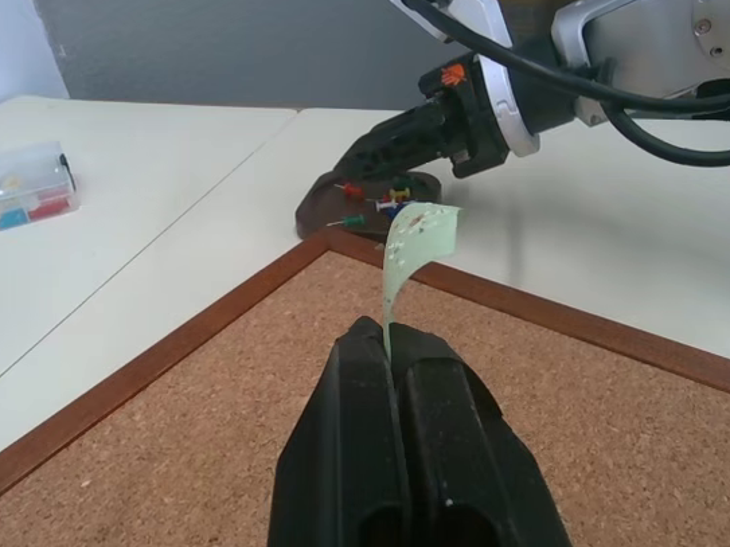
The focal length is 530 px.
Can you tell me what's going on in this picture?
A black gripper holds a pale green piece of paper over a framed cork board while another robot arm reaches toward a dark dish of push pins.
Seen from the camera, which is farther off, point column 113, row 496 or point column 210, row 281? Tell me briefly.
It's point column 210, row 281.
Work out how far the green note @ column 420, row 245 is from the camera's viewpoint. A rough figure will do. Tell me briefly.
11 cm.
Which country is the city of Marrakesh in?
Marrakesh is in Morocco.
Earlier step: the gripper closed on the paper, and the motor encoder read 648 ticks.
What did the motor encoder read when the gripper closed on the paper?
648 ticks
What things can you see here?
Cork board, push pins, dark dish, green paper, clear plastic box, robot arm, gripper, cable, white table
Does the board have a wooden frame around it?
Yes, a brown one.
